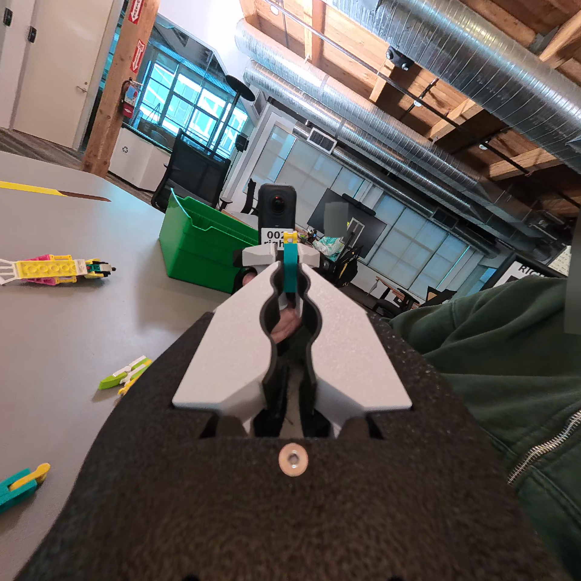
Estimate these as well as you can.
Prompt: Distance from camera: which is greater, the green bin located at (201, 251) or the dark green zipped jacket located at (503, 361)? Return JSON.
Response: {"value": "green bin"}

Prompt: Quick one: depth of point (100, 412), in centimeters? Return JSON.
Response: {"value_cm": 16.5}

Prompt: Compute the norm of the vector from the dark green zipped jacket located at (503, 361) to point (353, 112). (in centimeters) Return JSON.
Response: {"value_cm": 492.6}

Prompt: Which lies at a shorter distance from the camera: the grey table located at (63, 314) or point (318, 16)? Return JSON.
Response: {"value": "grey table located at (63, 314)"}

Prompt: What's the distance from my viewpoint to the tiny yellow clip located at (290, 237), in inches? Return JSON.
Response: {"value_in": 5.6}

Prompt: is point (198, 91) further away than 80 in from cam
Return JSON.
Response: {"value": true}

